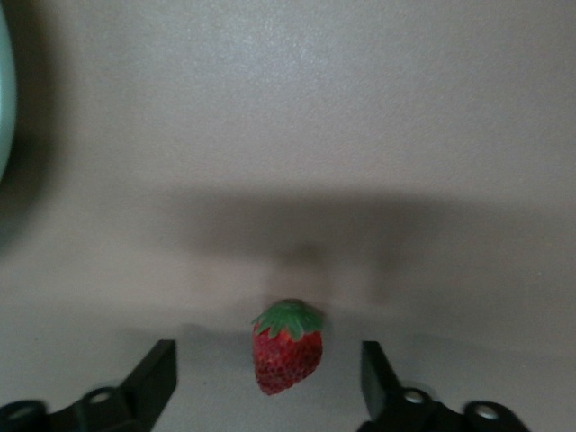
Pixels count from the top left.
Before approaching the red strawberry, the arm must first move 0.3 inches to the right and 0.6 inches up.
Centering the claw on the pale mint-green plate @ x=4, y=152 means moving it 3.6 inches to the left and 3.5 inches up.
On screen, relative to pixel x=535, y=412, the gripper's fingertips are higher.
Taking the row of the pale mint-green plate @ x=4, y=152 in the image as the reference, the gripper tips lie below it.
